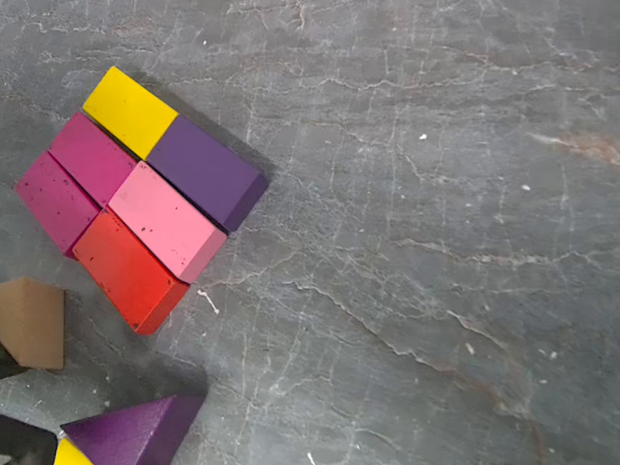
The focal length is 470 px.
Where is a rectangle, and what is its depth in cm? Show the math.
Pixel: (150, 206)
Edges: (144, 245), (185, 200)
Span in pixels = sqrt((185 - 144)^2 + (245 - 200)^2) = 61 px
Actual span: about 2.9 cm
Depth = focal length * actual span / span in pixels = 470 * 2.9 / 61 = 22.3 cm
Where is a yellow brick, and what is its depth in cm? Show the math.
Pixel: (122, 105)
Edges: (112, 134), (145, 89)
Span in pixels = sqrt((145 - 112)^2 + (134 - 89)^2) = 56 px
Actual span: about 2.9 cm
Depth = focal length * actual span / span in pixels = 470 * 2.9 / 56 = 24.3 cm
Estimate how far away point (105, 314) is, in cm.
24.4
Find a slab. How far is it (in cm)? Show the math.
Pixel: (211, 175)
Edges: (188, 198), (226, 147)
Span in pixels = sqrt((226 - 188)^2 + (198 - 147)^2) = 64 px
Actual span: about 3.0 cm
Depth = focal length * actual span / span in pixels = 470 * 3.0 / 64 = 22.0 cm
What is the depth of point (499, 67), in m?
0.211
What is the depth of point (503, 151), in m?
0.200
